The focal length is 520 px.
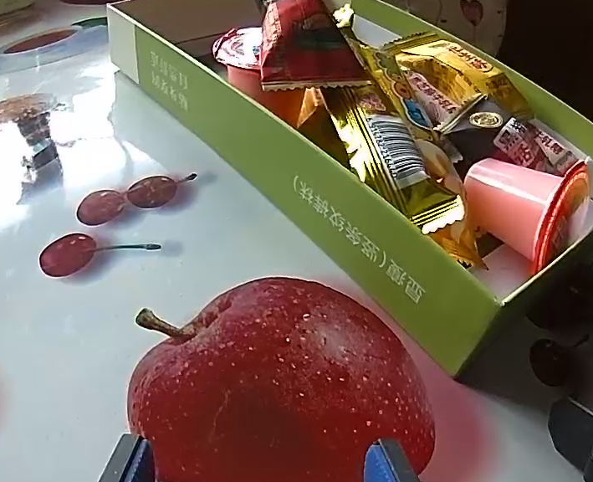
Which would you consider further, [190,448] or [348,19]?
[348,19]

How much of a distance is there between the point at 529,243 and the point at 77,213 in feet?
0.54

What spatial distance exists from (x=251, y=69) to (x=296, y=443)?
12.8cm

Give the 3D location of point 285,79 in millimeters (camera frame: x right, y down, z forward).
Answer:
(-3, -57, 175)

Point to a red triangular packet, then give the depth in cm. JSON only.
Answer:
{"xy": [302, 43], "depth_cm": 17.9}

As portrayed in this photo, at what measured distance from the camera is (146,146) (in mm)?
213

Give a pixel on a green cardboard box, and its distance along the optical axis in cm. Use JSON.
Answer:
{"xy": [335, 228], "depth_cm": 16.8}

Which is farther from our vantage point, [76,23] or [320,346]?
[76,23]

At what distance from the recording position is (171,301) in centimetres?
15.5

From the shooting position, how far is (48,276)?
15.6 cm

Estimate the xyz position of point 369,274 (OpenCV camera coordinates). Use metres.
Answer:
(0.023, 0.010, 0.162)

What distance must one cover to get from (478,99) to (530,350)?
0.11m

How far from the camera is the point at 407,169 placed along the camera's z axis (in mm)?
160

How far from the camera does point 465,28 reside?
26.19 inches

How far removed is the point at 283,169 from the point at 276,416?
85 mm

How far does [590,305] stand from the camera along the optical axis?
0.585 feet

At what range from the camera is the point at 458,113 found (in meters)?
0.20

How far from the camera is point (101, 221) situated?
177 mm

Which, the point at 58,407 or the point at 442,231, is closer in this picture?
the point at 58,407
